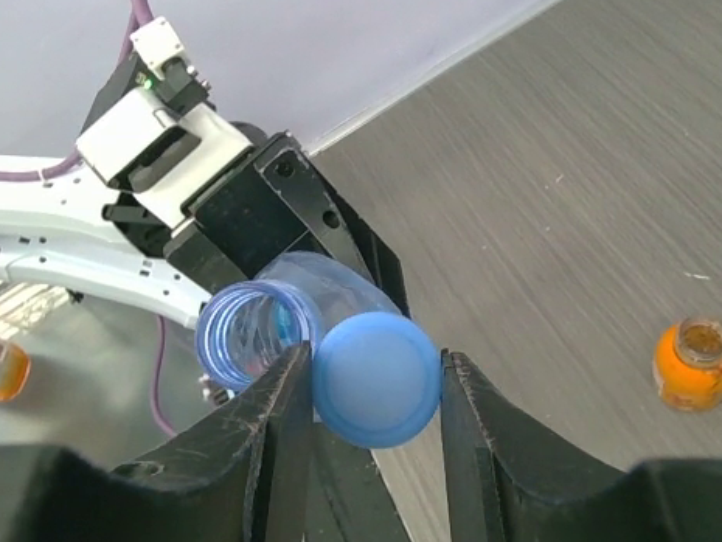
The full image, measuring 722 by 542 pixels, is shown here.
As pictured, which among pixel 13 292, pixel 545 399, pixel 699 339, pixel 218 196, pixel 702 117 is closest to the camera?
pixel 218 196

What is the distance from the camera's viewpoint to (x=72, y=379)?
824 millimetres

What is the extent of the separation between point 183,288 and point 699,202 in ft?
1.74

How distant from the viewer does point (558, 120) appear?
72.7cm

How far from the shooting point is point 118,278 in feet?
1.88

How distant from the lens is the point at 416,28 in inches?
33.44

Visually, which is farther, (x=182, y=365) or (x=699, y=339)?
(x=182, y=365)

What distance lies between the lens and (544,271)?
64.6cm

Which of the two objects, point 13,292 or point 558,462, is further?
point 13,292

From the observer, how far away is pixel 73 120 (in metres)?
0.76

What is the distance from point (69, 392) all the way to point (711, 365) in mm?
756

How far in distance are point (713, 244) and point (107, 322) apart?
0.75 metres

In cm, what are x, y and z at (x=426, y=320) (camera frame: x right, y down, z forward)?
(7.3, 5.5, 67.2)

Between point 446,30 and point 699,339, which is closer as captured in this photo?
point 699,339

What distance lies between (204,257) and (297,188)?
55 mm

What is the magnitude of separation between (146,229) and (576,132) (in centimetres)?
51.1

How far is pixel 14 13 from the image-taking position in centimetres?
65.3

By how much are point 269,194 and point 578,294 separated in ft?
1.38

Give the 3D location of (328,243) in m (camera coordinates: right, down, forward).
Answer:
(-0.016, -0.013, 0.299)

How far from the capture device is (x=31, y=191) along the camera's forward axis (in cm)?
45.4

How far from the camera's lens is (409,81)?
0.90 m

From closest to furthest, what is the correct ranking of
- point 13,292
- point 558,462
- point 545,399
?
1. point 558,462
2. point 545,399
3. point 13,292

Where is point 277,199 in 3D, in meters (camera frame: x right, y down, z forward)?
(-0.041, -0.035, 0.307)
